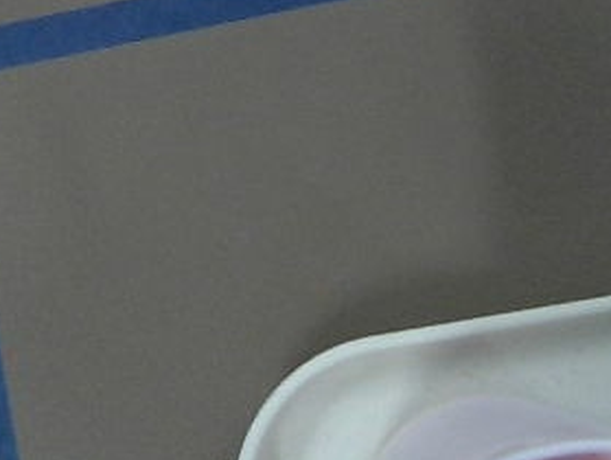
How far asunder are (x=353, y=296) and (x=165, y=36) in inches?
2.85

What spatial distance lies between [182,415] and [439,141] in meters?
0.084

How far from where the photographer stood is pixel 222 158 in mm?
229

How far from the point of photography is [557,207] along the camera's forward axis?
229 millimetres

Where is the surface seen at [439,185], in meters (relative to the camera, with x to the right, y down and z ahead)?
(0.030, -0.010, 0.229)

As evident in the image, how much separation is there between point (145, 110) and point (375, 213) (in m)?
0.057

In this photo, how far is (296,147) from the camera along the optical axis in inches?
9.00

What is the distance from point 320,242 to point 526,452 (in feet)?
0.201

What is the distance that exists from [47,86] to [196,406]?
0.260 feet

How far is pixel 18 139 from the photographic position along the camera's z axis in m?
0.228

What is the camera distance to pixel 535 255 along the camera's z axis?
0.754 feet

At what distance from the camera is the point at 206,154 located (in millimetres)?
228

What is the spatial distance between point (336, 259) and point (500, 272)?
3.7 cm

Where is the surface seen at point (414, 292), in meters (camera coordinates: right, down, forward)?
(0.024, 0.014, 0.230)

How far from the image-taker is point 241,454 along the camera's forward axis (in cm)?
22.0

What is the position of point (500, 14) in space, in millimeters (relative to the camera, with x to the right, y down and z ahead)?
(44, -49, 227)

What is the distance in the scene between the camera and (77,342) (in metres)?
0.230

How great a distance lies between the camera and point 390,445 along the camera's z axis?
0.228 meters
